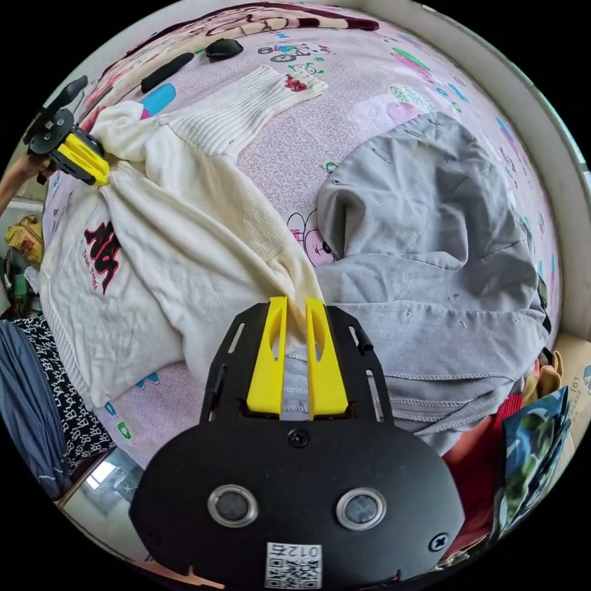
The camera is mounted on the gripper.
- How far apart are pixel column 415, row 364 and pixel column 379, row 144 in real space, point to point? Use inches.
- 15.1in
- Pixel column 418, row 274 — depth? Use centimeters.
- 23.8cm
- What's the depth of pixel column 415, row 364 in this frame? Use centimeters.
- 23.0cm
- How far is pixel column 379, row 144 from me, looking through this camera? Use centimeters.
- 23.9cm
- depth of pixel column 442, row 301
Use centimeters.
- 25.5cm
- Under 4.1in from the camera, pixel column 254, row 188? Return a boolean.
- False
